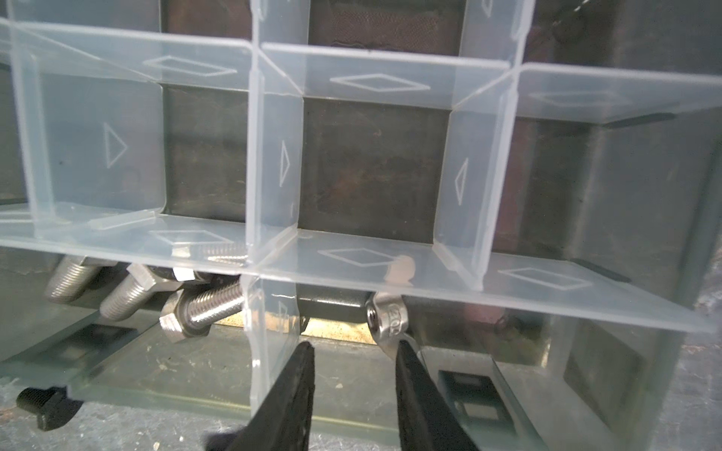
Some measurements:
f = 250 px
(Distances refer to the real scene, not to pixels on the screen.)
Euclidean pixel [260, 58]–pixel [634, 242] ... 152 mm
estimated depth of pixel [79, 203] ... 95 mm
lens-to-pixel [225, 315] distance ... 128 mm
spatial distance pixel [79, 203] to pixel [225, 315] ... 72 mm
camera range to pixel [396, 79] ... 86 mm
